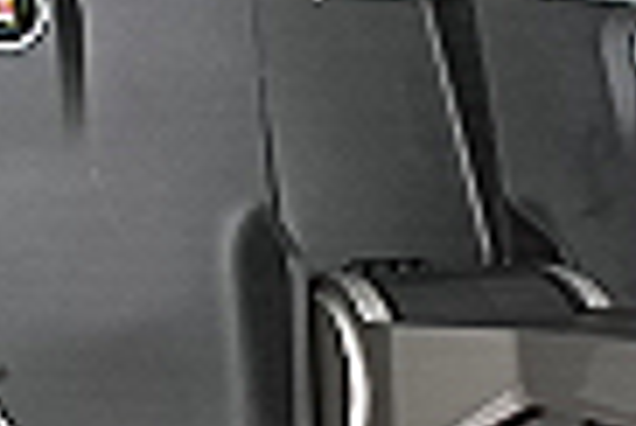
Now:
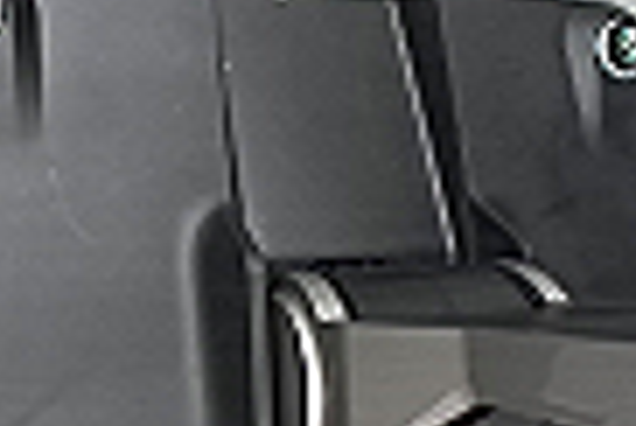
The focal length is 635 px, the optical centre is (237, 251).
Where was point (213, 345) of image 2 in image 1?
[253, 343]
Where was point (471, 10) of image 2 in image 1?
[507, 12]
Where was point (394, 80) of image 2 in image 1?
[429, 81]
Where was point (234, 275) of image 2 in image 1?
[275, 275]
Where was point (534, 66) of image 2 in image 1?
[570, 67]
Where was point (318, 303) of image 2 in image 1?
[359, 303]
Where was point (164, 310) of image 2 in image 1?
[204, 308]
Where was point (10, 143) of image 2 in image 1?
[54, 142]
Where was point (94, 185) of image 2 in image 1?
[136, 184]
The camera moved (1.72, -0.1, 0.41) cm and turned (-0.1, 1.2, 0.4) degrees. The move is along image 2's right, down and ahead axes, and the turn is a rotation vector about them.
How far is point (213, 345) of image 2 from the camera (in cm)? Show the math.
Same point in image 1: (253, 343)
Lens distortion: small
With the camera's turn undone = (253, 343) rotated by (0.1, -1.2, -0.4) degrees = (240, 342)
Disparity in x = 240 - 213 = 27 px
Pixels from centre = 240 - 237 = 3 px
Depth = (focal length · move right - pixels from centre · move ahead) / disparity = (635 · 1.72 - 3 · 0.41) / 27 = (1092.2 - 1.23) / 27 = 1090.97 / 27 = 40.4 cm
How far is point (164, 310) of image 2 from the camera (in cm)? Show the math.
Same point in image 1: (204, 308)
Lens distortion: small
With the camera's turn undone = (204, 308) rotated by (0.1, -1.2, -0.4) degrees = (191, 307)
Disparity in x = 191 - 164 = 27 px
Pixels from centre = 191 - 237 = -46 px
Depth = (focal length · move right - pixels from centre · move ahead) / disparity = (635 · 1.72 - (-46) · 0.41) / 27 = (1092.2 - (-18.86)) / 27 = 1111.06 / 27 = 41.2 cm
